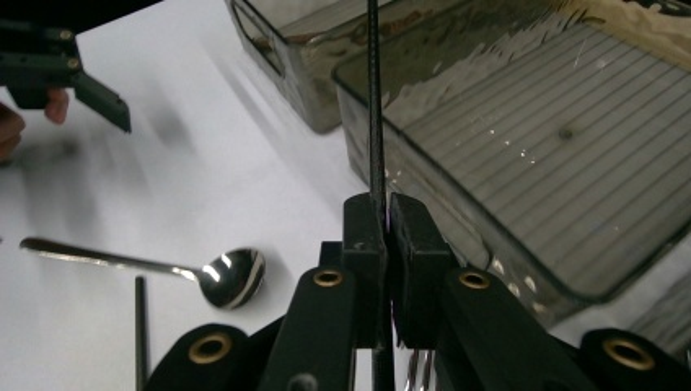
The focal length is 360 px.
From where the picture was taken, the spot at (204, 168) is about 10 in away.
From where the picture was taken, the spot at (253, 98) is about 12 in away.
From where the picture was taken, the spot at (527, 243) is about 8 in away.
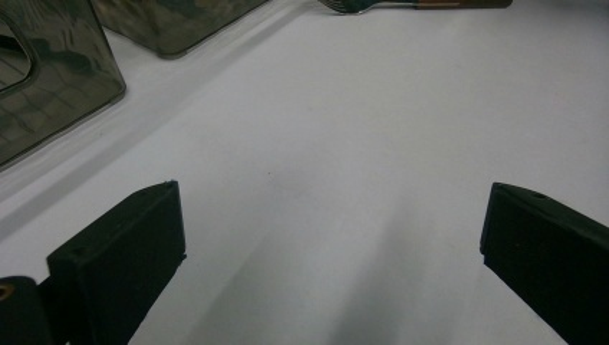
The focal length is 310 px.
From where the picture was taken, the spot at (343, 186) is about 6 in away.
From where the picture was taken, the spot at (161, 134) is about 6 in away.
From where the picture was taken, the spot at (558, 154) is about 7 in away.
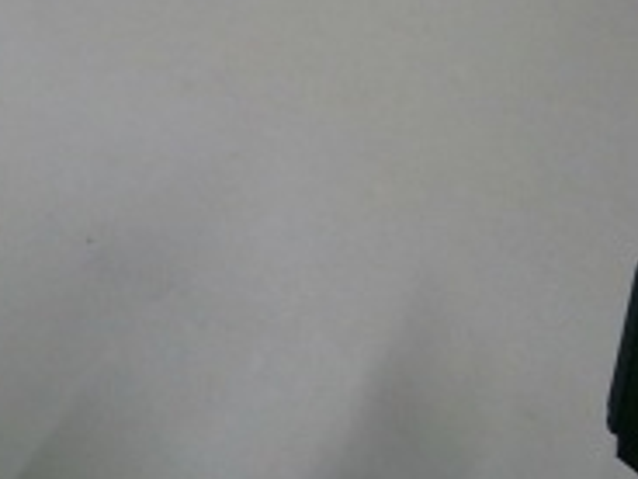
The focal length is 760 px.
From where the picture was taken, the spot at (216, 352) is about 6 in away.
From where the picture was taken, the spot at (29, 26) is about 7 in away.
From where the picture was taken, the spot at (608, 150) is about 8 in away.
